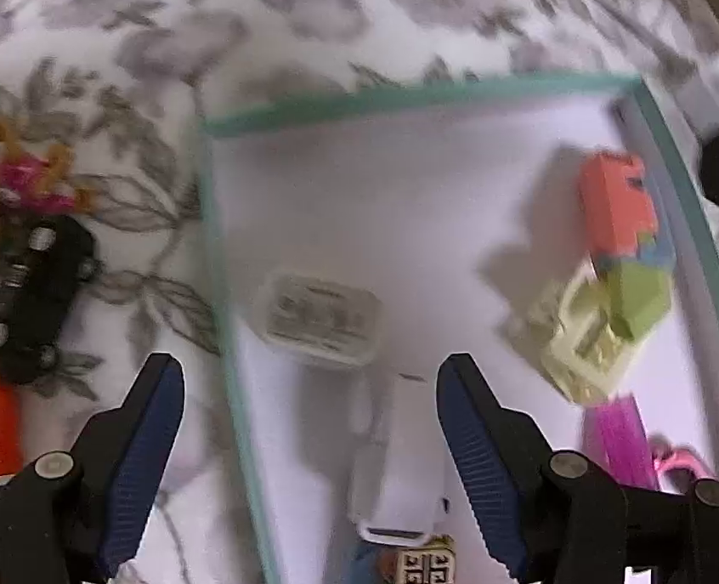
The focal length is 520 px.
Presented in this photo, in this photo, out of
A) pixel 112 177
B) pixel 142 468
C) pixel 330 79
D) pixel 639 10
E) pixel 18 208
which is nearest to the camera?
pixel 142 468

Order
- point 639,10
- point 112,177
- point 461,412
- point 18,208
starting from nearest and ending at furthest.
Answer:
point 461,412, point 18,208, point 112,177, point 639,10

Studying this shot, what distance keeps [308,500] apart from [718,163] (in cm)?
18.4

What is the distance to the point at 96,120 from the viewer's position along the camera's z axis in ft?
0.751

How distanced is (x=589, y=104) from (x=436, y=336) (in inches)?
6.18

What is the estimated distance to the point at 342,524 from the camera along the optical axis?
19.9cm

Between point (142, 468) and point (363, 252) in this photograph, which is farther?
point (363, 252)

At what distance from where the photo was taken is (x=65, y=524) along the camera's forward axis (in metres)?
0.061

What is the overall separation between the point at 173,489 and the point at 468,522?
123mm

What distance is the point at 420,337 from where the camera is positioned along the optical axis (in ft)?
0.725

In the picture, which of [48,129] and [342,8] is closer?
[48,129]

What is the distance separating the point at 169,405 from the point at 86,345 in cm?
13.3

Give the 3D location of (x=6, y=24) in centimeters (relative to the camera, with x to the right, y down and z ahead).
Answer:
(-21.7, -16.2, 23.7)

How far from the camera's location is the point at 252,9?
0.836ft

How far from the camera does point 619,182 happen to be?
22.0 cm

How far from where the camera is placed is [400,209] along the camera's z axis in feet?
0.767

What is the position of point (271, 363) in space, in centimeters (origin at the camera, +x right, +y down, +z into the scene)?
(-3.6, 3.0, 21.2)

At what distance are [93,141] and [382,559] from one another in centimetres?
22.9

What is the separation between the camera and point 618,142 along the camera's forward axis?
0.260 metres

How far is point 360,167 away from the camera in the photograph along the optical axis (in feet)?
0.775

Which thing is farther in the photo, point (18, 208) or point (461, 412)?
point (18, 208)

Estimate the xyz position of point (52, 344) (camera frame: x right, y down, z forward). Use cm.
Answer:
(-13.0, 2.6, 19.6)

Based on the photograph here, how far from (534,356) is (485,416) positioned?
0.139 m
